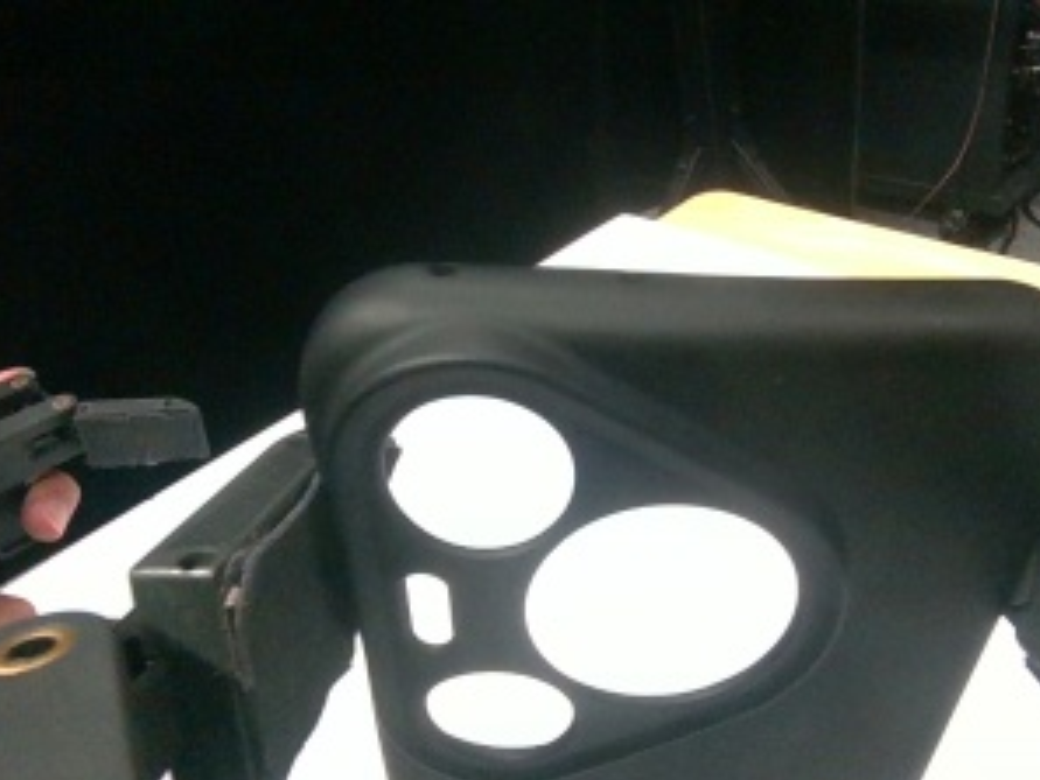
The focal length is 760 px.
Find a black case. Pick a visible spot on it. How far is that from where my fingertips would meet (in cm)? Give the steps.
Where the fingertips would meet: pixel (661, 462), depth ≈ 11.2 cm
Black case: pixel (863, 410), depth ≈ 7.3 cm
Ahead = object depth - fingertip depth = 7.3 - 11.2 = -3.9 cm
Right of the fingertips ≈ 1.6 cm
Down from the fingertips ≈ -0.7 cm
Distance = √(ahead² + right² + down²) = √((-3.9)² + 1.6² + (-0.7)²) = 4.3 cm
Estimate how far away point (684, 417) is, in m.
0.072
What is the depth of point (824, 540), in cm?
7.8
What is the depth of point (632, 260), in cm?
52.3
